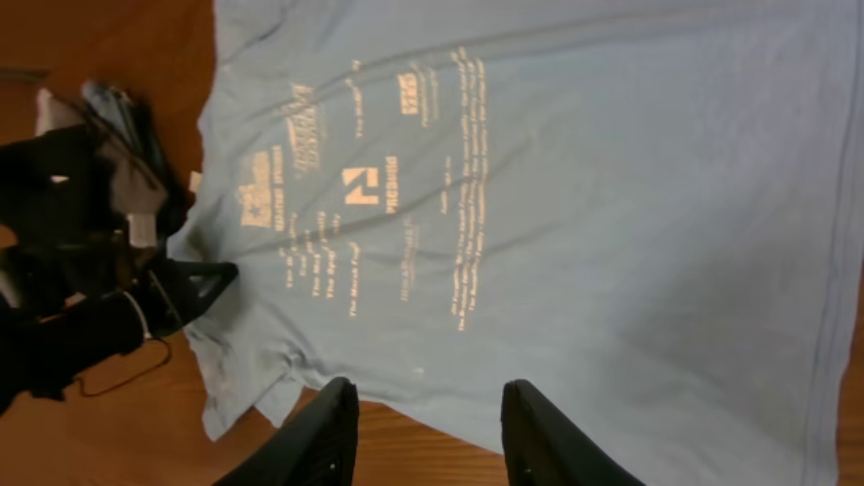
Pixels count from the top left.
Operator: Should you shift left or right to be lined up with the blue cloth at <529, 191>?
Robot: Right.
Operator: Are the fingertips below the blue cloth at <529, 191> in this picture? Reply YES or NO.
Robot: YES.
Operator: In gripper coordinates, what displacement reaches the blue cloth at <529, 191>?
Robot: Right: 0.081 metres; down: 0.040 metres; forward: 0.272 metres.
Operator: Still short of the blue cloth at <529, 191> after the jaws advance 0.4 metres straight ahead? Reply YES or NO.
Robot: NO.
